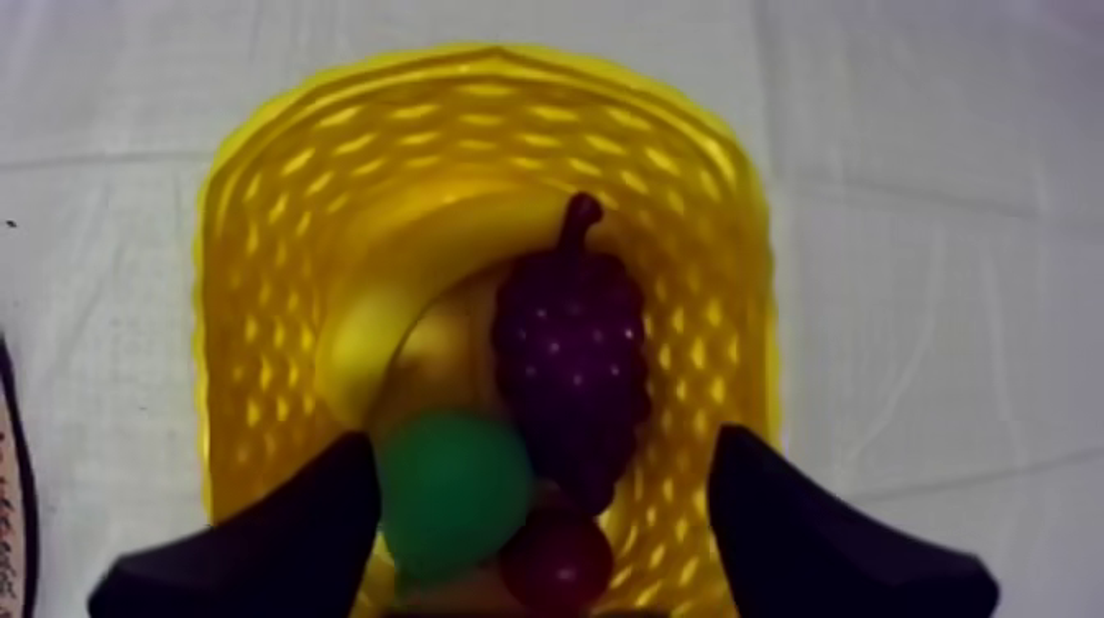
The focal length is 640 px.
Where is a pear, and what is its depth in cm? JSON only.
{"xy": [450, 495], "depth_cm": 21.0}
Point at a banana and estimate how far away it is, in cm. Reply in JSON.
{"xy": [370, 329], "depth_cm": 23.7}
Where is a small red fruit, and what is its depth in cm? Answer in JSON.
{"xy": [556, 564], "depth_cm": 21.6}
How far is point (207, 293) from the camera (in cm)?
15.5
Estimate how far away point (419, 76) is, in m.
0.178
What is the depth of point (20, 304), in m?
0.232
